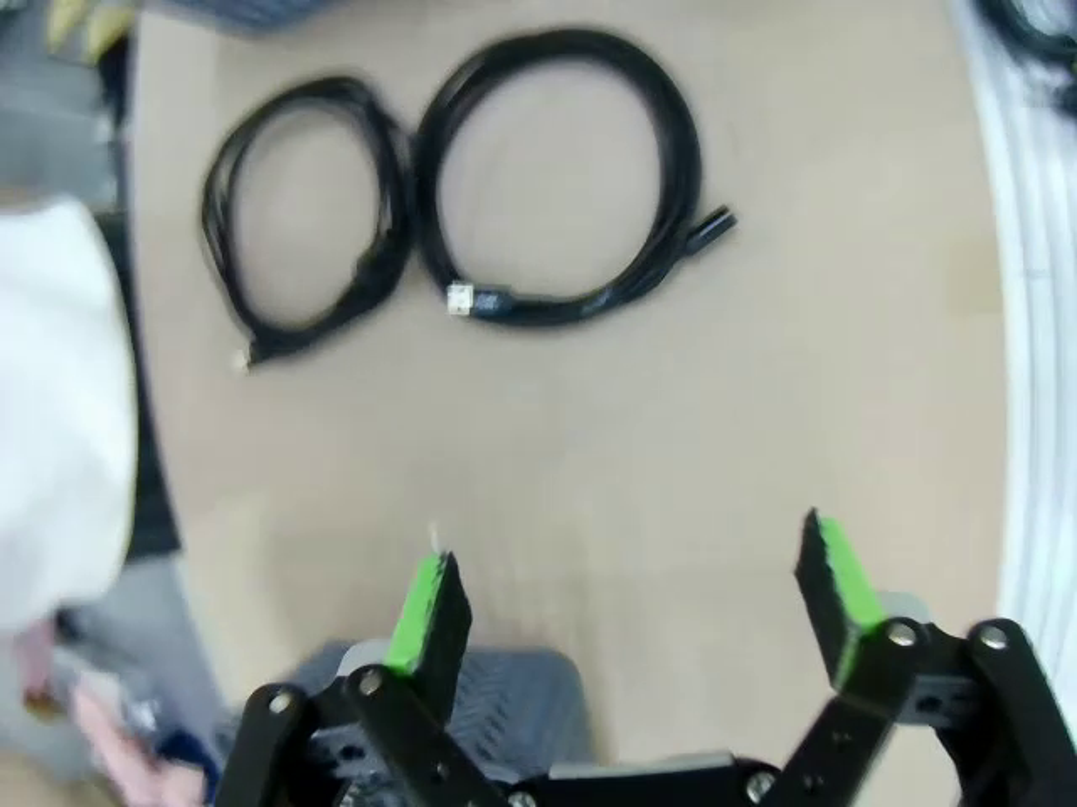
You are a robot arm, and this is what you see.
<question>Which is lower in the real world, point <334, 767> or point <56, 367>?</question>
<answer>point <56, 367></answer>
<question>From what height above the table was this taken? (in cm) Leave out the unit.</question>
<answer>33.2</answer>
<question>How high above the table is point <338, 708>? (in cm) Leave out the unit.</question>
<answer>25.9</answer>
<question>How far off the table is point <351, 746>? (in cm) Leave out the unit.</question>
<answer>26.1</answer>
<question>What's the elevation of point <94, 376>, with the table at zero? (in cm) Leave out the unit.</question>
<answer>3.8</answer>
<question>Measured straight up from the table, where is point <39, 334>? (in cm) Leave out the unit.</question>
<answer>8.1</answer>
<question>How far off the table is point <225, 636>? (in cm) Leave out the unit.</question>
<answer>0.0</answer>
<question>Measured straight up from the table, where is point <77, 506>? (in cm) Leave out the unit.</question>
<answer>6.6</answer>
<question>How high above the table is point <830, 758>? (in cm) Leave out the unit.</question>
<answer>26.8</answer>
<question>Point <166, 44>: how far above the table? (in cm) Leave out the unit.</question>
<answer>0.0</answer>
